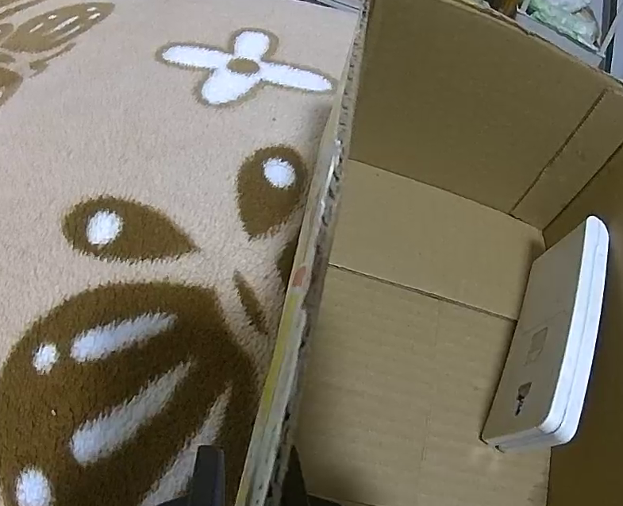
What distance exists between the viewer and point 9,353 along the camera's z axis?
0.170 meters

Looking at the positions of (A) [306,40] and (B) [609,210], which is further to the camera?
(A) [306,40]

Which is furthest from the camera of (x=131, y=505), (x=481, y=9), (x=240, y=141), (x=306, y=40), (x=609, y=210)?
(x=306, y=40)

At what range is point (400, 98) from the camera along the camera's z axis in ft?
0.710

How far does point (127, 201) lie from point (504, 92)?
18.1cm

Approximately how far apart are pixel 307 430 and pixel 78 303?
10.8 centimetres

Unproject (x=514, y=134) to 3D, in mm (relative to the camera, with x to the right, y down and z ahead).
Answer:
(98, -59, 217)

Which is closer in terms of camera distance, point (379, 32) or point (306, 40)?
point (379, 32)

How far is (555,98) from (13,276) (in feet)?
0.836

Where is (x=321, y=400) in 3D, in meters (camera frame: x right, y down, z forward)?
(0.004, 0.057, 0.186)

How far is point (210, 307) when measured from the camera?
198 millimetres

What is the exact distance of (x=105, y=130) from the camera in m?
0.250

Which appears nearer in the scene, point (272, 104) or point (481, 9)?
point (481, 9)

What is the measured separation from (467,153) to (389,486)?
6.29 inches

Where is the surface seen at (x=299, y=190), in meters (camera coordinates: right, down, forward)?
(-0.006, -0.031, 0.243)

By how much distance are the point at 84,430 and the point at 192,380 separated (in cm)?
4.6

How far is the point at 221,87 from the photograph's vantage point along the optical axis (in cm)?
28.4

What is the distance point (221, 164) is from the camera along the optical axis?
0.801 ft

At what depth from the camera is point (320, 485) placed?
0.551ft

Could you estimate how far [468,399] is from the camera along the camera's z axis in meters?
0.199

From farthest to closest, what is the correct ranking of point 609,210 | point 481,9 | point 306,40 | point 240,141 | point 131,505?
1. point 306,40
2. point 240,141
3. point 609,210
4. point 481,9
5. point 131,505

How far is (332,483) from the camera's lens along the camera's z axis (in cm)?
16.9

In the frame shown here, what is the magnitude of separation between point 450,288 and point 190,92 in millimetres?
184
